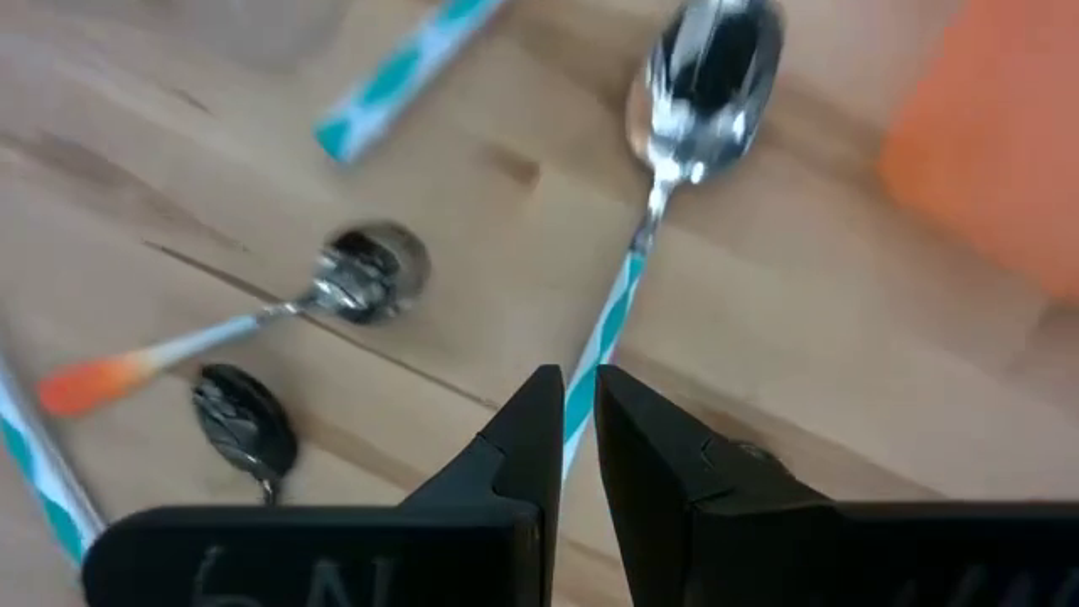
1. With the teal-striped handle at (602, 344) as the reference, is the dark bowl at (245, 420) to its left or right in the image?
Left.
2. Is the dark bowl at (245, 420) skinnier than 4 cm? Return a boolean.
True
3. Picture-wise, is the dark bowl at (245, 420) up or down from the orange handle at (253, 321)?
Down.
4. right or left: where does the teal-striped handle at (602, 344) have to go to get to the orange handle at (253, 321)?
Left.
